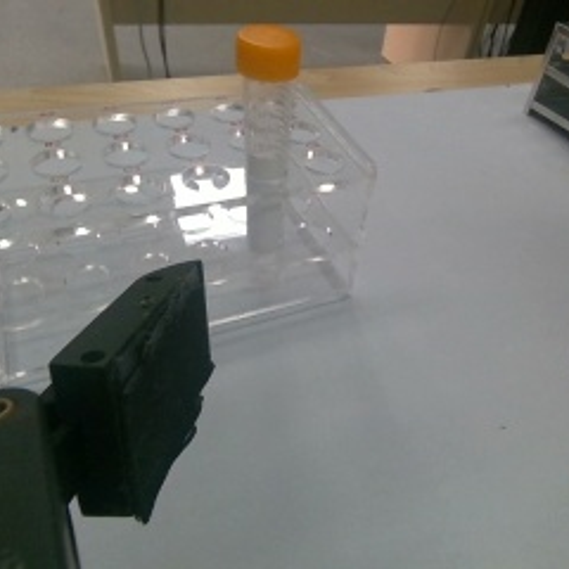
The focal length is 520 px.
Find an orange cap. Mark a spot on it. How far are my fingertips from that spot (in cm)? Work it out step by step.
Where the fingertips would meet: at (386, 293), depth ~ 11.2 cm
Orange cap: at (266, 41), depth ~ 16.0 cm
Forward = object depth - fingertip depth = 16.0 - 11.2 = 4.8 cm
Right of the fingertips ~ -3.3 cm
Down from the fingertips ~ -7.8 cm
Total distance = sqrt(forward**2 + right**2 + down**2) = sqrt(4.8**2 + (-3.3)**2 + (-7.8)**2) = 9.7 cm
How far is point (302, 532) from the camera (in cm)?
17.5
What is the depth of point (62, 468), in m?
0.06
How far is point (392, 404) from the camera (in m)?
0.21
